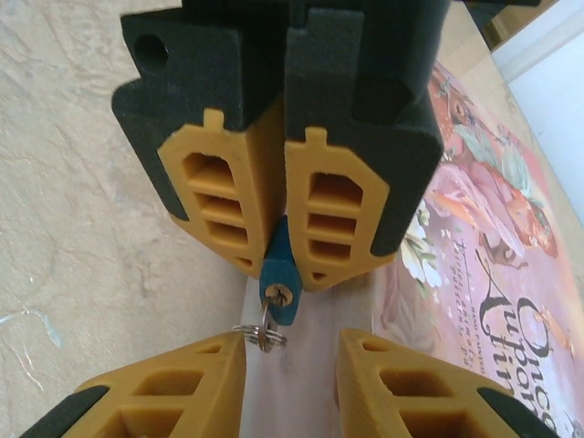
Input: Distance of pixel column 502, row 347 from the lens? A rough figure will do.
Output: 16cm.
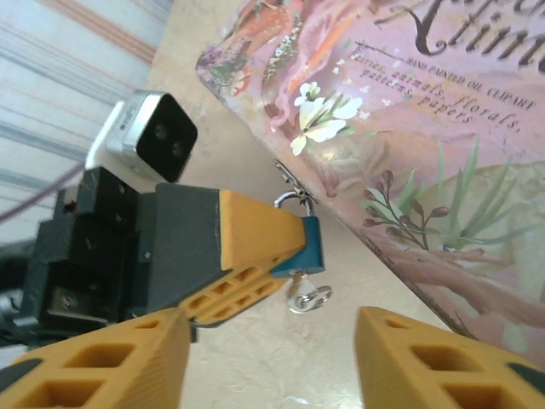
Input: Distance of pixel column 326, row 327 from the lens? A rough figure will do.
Output: 23cm.
